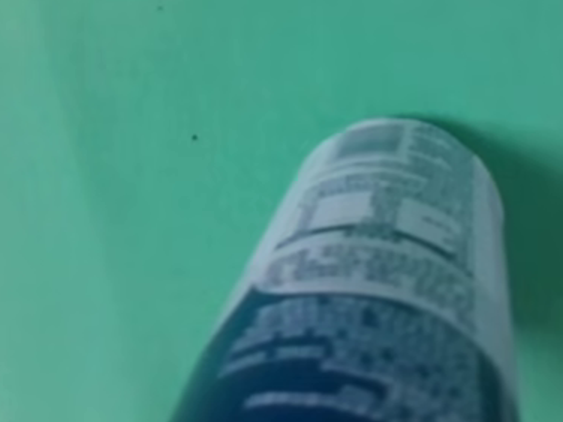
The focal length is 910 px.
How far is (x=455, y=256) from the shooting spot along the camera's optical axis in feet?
0.48

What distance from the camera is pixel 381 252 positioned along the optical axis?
0.14m

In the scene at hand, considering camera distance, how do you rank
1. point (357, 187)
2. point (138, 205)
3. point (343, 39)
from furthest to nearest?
point (138, 205)
point (343, 39)
point (357, 187)

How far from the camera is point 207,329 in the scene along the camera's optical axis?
0.861 ft

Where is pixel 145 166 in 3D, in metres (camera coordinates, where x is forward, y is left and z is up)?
(0.249, 0.037, 0.012)

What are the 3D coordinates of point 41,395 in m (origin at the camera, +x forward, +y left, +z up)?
(0.280, 0.072, -0.055)

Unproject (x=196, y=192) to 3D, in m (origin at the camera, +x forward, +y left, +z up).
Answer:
(0.248, 0.023, 0.005)

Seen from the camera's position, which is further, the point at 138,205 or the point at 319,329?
the point at 138,205

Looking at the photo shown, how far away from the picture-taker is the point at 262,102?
0.773ft

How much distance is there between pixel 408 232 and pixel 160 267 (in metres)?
0.12

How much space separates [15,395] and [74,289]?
4.2cm

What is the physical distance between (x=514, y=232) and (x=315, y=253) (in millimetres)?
109

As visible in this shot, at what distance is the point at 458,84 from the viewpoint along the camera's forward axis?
22.4cm

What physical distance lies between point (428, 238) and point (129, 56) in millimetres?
120

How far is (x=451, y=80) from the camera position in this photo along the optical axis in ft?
0.73

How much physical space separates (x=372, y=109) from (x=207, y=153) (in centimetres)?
4.6

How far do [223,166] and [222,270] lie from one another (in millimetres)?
30

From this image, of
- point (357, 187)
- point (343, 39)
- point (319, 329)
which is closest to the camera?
point (319, 329)

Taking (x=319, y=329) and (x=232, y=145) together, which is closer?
(x=319, y=329)

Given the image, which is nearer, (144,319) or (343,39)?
(343,39)

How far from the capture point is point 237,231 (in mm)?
250

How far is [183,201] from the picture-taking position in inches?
9.84

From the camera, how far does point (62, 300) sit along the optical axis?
0.27 metres
